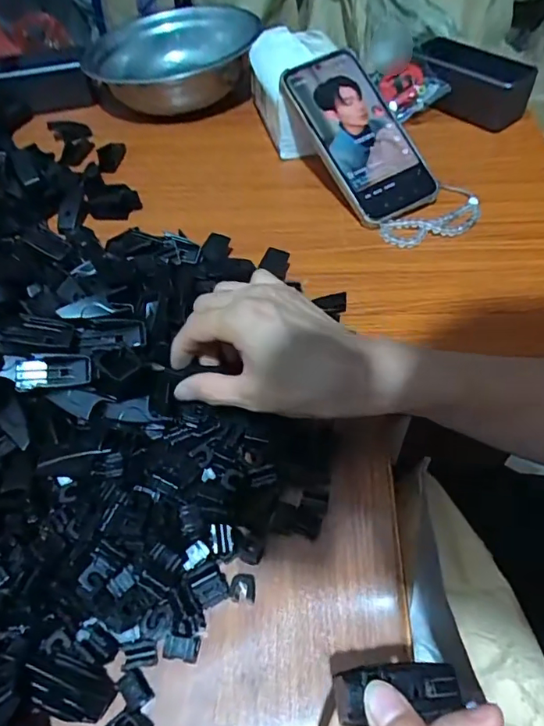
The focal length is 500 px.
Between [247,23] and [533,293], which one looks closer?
[533,293]

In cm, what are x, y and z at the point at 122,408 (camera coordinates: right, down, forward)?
(-9.0, 2.8, 30.2)

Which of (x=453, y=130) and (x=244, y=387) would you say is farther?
(x=453, y=130)

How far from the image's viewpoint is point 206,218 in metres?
0.471

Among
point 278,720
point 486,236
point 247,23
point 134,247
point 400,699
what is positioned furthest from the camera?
point 247,23

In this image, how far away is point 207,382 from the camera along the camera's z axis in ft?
0.929

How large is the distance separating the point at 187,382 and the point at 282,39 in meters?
0.424

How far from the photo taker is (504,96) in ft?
1.649

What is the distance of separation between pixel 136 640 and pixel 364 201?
0.373m

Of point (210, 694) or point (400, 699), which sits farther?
point (210, 694)

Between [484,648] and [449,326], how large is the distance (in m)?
0.210

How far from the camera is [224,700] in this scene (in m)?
0.242

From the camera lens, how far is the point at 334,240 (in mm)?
438

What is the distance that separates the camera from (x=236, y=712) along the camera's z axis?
23.9cm

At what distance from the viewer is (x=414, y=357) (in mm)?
278

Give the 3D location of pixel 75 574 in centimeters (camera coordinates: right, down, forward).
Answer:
(-10.2, 11.0, 25.7)

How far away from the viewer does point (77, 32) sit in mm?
1976

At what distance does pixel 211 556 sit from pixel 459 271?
29.6cm

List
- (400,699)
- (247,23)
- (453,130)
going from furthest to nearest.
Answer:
(247,23) > (453,130) > (400,699)

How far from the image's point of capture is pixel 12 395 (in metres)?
0.306

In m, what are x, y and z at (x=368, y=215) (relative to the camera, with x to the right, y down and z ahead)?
(0.084, -0.129, 0.439)

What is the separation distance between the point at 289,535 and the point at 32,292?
0.252 meters

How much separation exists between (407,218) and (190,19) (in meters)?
0.420
